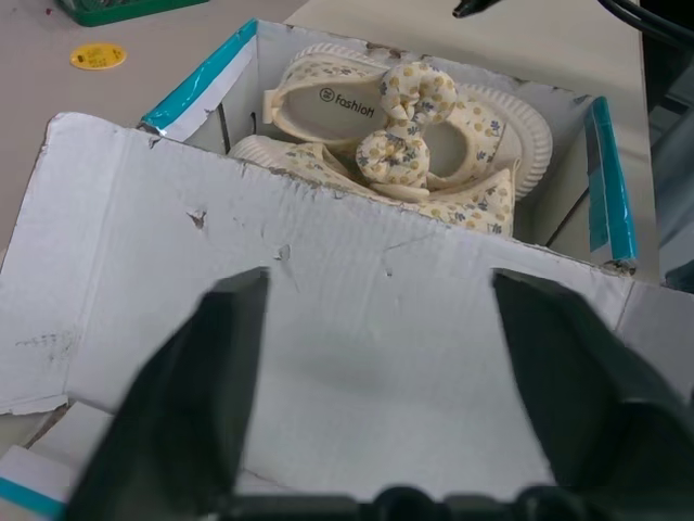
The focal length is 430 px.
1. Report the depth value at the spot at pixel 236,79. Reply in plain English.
The camera sees the spot at pixel 236,79 at a depth of 8.5 in.
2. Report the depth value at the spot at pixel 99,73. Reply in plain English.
The camera sees the spot at pixel 99,73 at a depth of 14.1 in.
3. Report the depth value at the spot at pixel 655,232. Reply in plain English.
The camera sees the spot at pixel 655,232 at a depth of 12.4 in.
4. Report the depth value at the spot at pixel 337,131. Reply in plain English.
The camera sees the spot at pixel 337,131 at a depth of 8.9 in.
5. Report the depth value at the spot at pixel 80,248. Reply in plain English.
The camera sees the spot at pixel 80,248 at a depth of 6.3 in.
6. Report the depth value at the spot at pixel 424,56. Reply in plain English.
The camera sees the spot at pixel 424,56 at a depth of 8.9 in.
